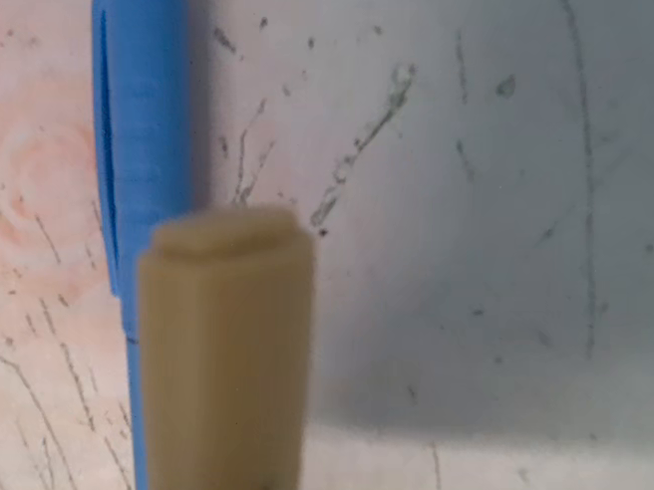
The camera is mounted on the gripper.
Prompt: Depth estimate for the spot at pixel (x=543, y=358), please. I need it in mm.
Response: It's 116 mm away.

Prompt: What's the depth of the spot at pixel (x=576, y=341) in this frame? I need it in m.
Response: It's about 0.115 m away.

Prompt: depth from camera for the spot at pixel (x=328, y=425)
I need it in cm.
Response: About 12.1 cm.

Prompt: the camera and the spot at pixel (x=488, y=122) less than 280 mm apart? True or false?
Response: True.

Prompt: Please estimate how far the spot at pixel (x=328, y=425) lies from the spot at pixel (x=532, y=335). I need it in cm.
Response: Somewhere around 3.7 cm.

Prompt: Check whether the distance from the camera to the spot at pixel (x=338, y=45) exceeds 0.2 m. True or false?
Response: False.

